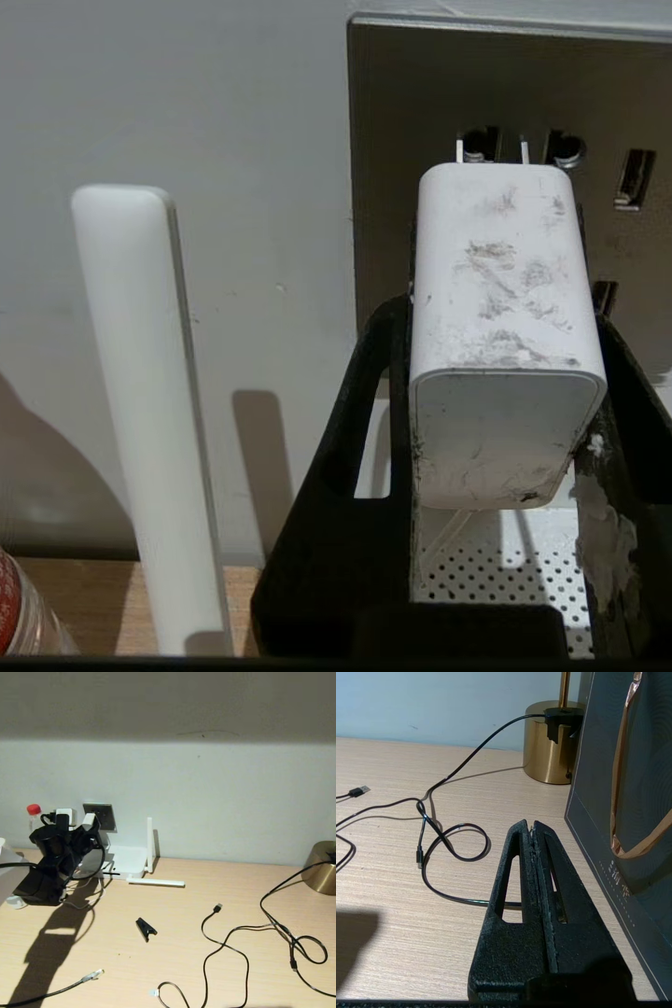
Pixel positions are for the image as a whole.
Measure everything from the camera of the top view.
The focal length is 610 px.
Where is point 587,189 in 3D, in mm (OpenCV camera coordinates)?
(53, -31, 120)

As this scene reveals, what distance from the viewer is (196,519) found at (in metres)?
0.113

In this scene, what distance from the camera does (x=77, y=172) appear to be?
148 mm

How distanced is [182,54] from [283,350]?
7.7 centimetres

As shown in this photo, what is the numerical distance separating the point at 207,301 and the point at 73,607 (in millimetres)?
135

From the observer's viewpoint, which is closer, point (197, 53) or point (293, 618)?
point (293, 618)

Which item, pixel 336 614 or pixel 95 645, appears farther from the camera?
pixel 95 645

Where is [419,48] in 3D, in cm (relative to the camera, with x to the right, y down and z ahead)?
(1.5, -5.2, 10.9)

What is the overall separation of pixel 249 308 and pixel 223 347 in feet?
0.055

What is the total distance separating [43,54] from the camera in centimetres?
13.2

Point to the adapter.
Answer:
(500, 328)

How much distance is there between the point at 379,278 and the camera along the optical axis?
0.140m

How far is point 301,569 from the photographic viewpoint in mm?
67

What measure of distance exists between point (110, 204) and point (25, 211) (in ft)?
0.253

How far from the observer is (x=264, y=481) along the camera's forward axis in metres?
0.210

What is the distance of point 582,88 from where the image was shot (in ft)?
0.355

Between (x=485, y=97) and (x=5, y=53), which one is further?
(x=5, y=53)

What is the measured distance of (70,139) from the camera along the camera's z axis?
14.3 cm
